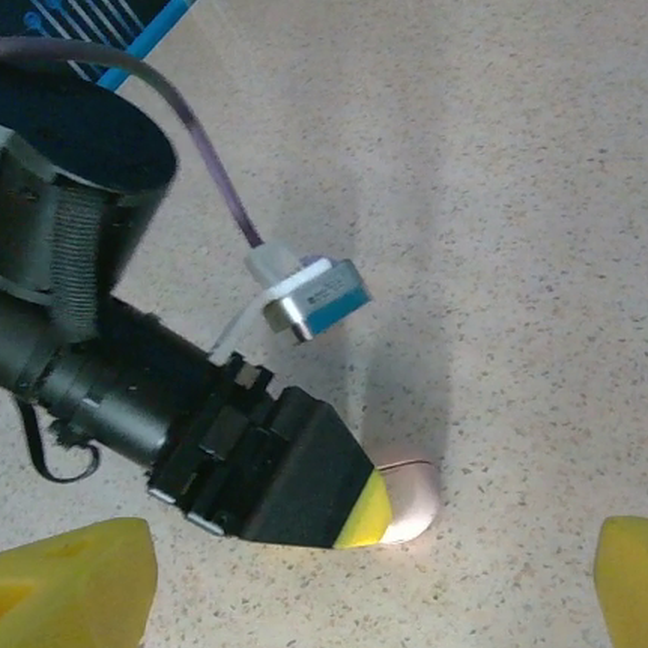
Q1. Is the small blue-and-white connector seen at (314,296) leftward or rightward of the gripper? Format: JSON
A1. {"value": "left"}

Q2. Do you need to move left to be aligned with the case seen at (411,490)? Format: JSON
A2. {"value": false}

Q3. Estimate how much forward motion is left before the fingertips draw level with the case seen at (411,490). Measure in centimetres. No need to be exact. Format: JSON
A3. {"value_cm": 15}

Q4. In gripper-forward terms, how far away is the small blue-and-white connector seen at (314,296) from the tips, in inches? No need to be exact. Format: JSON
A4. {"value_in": 7}

